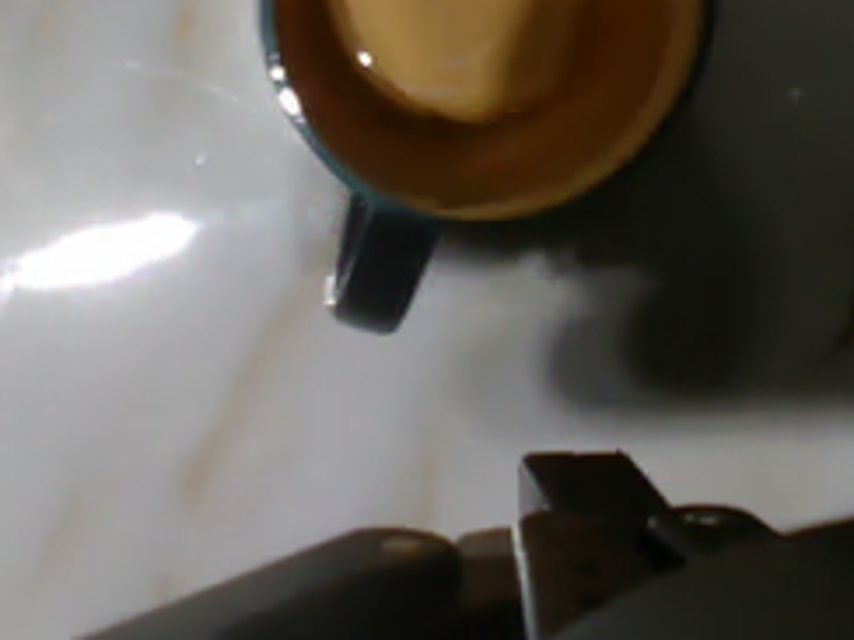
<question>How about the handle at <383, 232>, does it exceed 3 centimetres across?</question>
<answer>no</answer>
